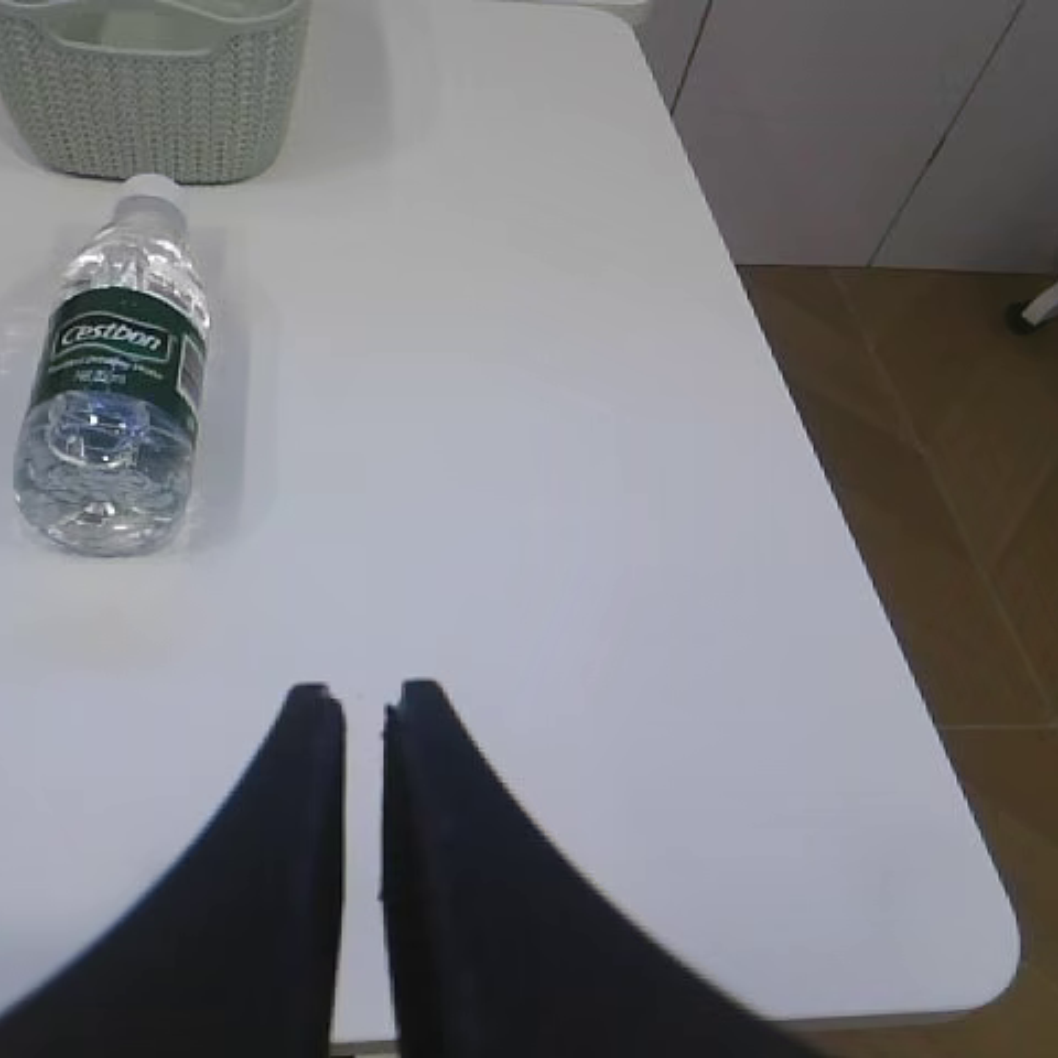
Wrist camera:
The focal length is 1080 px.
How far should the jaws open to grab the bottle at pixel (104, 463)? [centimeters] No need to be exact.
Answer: 6 cm
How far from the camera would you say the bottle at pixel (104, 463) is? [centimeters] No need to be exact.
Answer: 36 cm
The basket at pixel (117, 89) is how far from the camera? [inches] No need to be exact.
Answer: 19 in
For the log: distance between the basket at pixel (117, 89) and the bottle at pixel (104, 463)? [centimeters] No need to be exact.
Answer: 21 cm
